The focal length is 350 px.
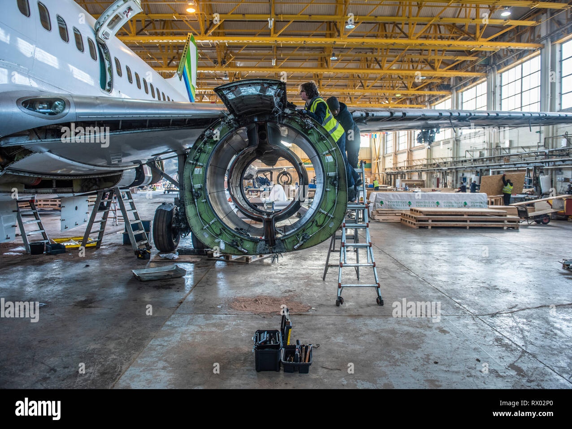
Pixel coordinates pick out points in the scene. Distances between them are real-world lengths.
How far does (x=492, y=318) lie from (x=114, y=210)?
12.5 metres

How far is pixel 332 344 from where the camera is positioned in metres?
3.07

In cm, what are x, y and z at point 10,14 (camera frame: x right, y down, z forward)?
(-264, -193, 331)

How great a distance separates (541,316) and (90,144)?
5304mm

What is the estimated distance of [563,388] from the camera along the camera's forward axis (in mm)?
2397

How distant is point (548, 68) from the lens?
16.3m

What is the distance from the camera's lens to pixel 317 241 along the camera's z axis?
3111mm

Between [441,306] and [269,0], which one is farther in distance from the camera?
[269,0]

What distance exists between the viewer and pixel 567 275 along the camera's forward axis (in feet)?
17.9

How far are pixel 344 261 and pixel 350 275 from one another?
1.24m

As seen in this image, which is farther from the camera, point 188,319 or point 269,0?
point 269,0

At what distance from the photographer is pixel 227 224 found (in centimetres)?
327

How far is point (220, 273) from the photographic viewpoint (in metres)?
5.80

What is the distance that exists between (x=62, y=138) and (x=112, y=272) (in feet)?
10.1

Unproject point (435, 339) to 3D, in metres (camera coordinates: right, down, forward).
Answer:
(1.38, 1.16, 3.20)

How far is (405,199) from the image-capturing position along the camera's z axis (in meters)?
14.5

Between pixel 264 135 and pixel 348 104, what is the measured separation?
28.5 meters

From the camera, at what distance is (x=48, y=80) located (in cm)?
379

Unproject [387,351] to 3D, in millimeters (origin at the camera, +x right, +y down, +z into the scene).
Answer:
(860, 1164, 2946)

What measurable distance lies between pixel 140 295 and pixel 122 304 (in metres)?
0.38
